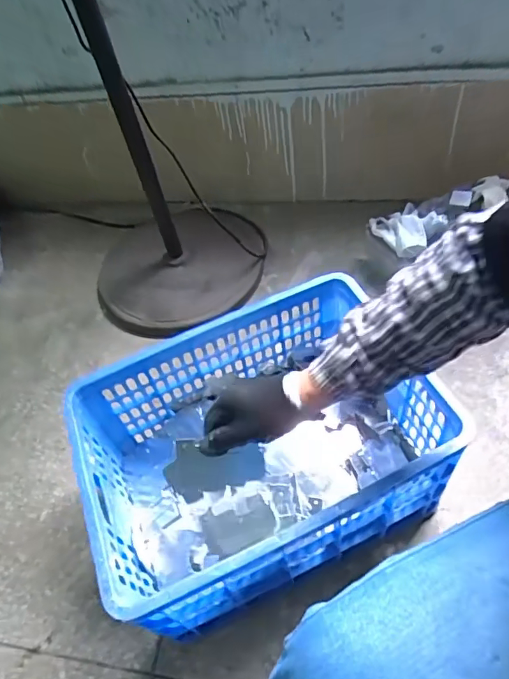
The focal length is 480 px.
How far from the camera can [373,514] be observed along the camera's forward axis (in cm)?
65.6

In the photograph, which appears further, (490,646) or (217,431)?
(217,431)

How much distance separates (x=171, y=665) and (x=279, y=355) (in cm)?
50.8

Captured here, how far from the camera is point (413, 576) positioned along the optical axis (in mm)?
338

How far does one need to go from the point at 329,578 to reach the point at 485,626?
49.1cm

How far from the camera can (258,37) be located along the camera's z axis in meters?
0.96

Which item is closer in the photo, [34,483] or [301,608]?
[301,608]

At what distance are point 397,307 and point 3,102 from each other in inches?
40.62

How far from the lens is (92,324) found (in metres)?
1.08

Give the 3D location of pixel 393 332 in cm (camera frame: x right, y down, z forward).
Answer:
(14.0, -0.7, 48.2)

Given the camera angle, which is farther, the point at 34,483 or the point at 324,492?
the point at 34,483

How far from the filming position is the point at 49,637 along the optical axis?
28.78 inches

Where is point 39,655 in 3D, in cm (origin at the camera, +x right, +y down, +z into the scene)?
(-32.4, 47.5, 72.1)

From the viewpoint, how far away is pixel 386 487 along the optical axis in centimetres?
57.9

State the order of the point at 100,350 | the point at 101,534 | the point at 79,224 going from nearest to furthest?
the point at 101,534 → the point at 100,350 → the point at 79,224

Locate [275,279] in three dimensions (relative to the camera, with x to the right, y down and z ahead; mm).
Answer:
(49, -142, 1128)

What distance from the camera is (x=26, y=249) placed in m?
1.19

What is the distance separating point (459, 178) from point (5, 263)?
3.654 ft

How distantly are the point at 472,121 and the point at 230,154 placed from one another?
54.1cm

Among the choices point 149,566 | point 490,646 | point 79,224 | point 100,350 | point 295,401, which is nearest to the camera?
point 490,646

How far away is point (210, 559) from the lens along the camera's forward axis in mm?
692

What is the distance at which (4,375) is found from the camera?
3.385 ft

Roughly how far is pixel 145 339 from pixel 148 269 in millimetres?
175
